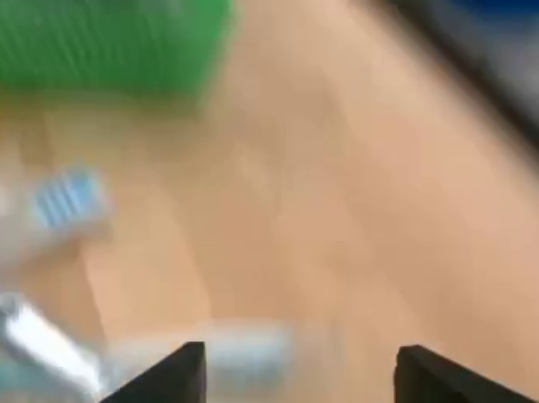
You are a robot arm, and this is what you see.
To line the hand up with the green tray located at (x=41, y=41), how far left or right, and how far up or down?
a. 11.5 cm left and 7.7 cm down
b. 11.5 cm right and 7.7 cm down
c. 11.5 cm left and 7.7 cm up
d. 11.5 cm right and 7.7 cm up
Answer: c.
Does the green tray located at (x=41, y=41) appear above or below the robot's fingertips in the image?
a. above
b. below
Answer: a.
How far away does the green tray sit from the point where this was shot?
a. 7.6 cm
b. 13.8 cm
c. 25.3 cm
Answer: c.
